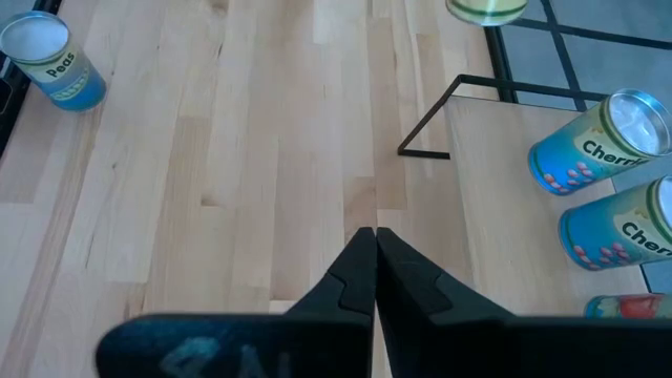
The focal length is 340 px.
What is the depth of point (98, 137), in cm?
44.2
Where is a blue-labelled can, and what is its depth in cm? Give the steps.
Position in the image: (38, 45)
Opposite edges: (33, 81), (73, 41)
Span in pixels = √((73 − 33)² + (81 − 41)²) = 57 px
Real span ≈ 6.6 cm
Depth = focal length × real span ÷ span in pixels = 340 × 6.6 ÷ 57 = 39.4 cm
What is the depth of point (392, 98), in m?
0.56
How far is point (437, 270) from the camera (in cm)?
7.4
